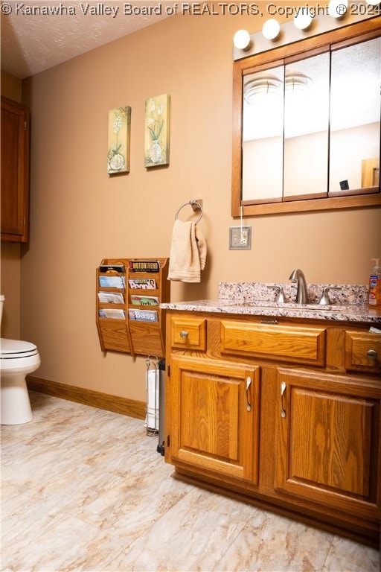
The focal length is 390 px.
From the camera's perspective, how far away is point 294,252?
2.06 meters

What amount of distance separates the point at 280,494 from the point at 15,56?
11.2 feet

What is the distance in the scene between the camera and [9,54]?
295 centimetres

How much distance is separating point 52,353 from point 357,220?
2472 millimetres

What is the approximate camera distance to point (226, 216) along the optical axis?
7.47 feet

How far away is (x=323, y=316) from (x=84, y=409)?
2060mm

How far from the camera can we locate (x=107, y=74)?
2783 millimetres

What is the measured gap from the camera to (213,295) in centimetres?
233

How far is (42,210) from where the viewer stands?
3.21 meters

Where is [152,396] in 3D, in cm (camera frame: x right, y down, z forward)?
(-23, 67, 235)

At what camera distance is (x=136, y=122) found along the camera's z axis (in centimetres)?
265

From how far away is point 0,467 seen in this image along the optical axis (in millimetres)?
1958

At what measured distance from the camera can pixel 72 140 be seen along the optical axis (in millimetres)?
2990

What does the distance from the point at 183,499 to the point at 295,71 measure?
2.18 m

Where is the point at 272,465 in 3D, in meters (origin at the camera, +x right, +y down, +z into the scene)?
(0.33, 0.72, 1.56)

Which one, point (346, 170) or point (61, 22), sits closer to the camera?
point (346, 170)

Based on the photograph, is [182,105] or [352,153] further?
[182,105]

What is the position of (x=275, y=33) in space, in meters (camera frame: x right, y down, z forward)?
(0.45, -1.33, 2.05)

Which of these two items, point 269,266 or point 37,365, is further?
point 37,365

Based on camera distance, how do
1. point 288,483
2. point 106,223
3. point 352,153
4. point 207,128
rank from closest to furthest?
point 288,483, point 352,153, point 207,128, point 106,223

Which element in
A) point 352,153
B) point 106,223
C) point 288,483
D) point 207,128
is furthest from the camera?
point 106,223

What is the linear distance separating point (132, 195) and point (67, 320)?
1.13 meters

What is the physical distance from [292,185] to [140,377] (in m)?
1.58
